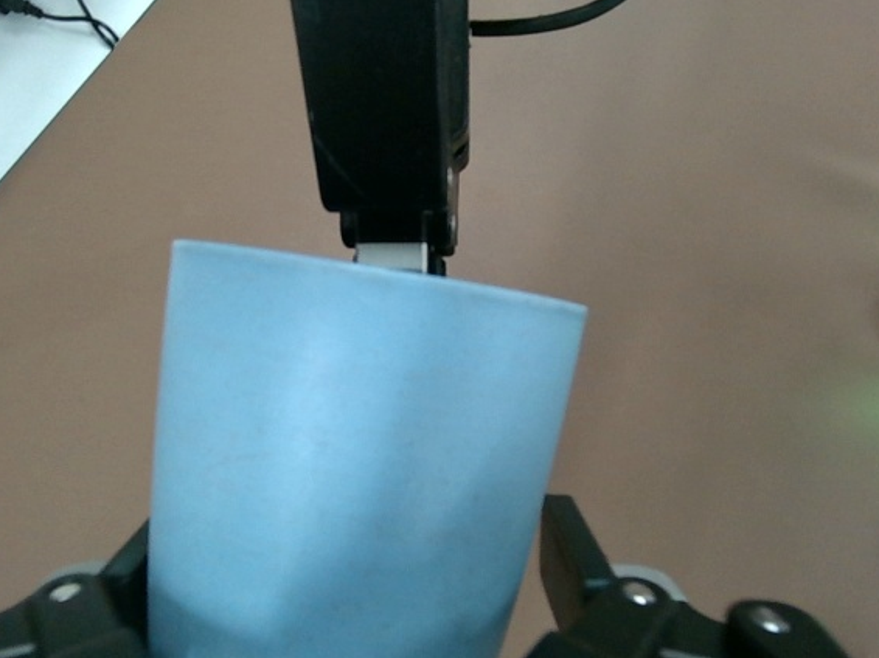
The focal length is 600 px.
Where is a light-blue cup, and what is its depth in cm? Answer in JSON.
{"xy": [361, 418], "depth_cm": 8.8}
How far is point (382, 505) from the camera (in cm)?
9.2
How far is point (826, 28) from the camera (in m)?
0.772
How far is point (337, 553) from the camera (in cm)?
9.2
